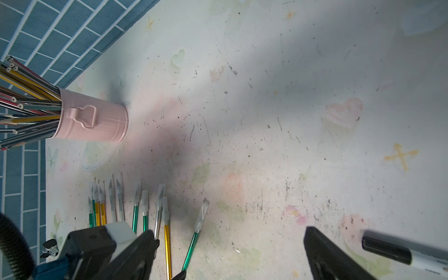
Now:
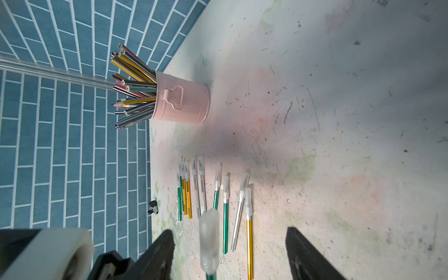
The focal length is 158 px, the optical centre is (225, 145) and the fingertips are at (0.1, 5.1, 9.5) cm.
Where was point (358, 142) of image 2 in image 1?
[229, 152]
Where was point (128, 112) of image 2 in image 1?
[21, 130]
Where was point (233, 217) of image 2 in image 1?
[153, 227]
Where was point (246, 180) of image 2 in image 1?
[163, 190]
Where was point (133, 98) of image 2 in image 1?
[28, 116]
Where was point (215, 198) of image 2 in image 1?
[135, 214]
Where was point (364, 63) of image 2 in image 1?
[230, 105]
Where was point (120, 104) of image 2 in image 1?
[9, 121]
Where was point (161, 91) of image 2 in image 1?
[67, 109]
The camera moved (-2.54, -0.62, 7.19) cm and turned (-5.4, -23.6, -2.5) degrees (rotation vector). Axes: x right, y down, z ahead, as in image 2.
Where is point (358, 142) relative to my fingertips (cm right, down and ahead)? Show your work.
Same point in image 1: (229, 152)
Lens distortion: small
Without the rotation = (229, 152) rotated by (5.4, 23.6, 2.5) degrees = (299, 139)
Shift in x = 299 - 358 = -59 px
Pixels from centre = 299 - 225 = 74 px
Depth = (focal length * move right - pixels from centre * move ahead) / shift = (158 * (-2.54) - 74 * 7.19) / (-59) = (-401.32 - 532.06) / (-59) = -933.38 / (-59) = 15.8 cm
Right of the camera = (x - centre x) * depth / focal length = (358 - 225) * 15.8 / 158 = 13.3 cm
Down from the camera = (y - centre y) * depth / focal length = (142 - 145) * 15.8 / 158 = -0.3 cm
Offset = (right, down, depth) - fingertips = (13.3, -0.3, 15.8) - (0.1, 5.1, 9.5) = (13.2, -5.4, 6.3) cm
Would the fingertips close on that exact spot? no
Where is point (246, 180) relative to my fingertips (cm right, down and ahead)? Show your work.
Same point in image 1: (163, 190)
Lens distortion: small
Without the rotation = (163, 190) rotated by (5.4, 23.6, 2.5) degrees = (230, 170)
Shift in x = 230 - 246 = -16 px
Pixels from centre = 230 - 225 = 5 px
Depth = (focal length * move right - pixels from centre * move ahead) / shift = (158 * (-2.54) - 5 * 7.19) / (-16) = (-401.32 - 35.95) / (-16) = -437.27 / (-16) = 27.3 cm
Right of the camera: about 3.6 cm
Down from the camera: about 5.6 cm
Offset = (right, down, depth) - fingertips = (3.6, 5.6, 27.3) - (0.1, 5.1, 9.5) = (3.5, 0.5, 17.8) cm
Would the fingertips close on that exact spot? no
